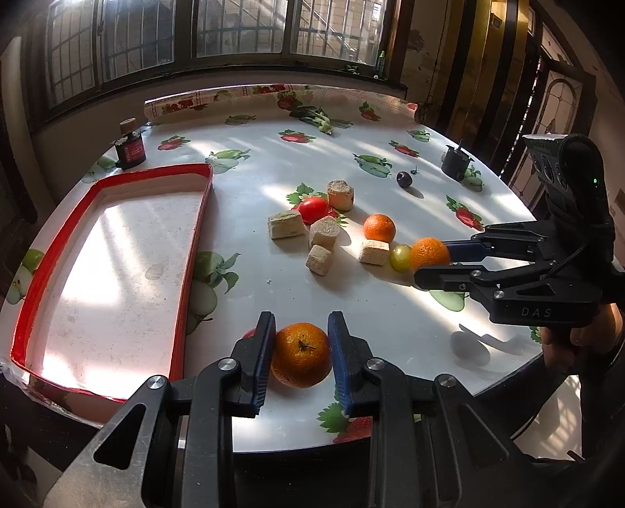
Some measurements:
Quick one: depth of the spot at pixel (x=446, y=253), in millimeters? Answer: 168 millimeters.
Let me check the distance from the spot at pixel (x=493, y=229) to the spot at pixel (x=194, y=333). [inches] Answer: 10.8 inches.
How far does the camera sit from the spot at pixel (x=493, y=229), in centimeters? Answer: 16.5 centimeters.
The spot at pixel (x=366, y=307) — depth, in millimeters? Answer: 208 millimeters.
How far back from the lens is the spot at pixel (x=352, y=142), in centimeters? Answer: 48.8 centimeters.
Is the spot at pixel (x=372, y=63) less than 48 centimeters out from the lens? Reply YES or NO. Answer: NO.
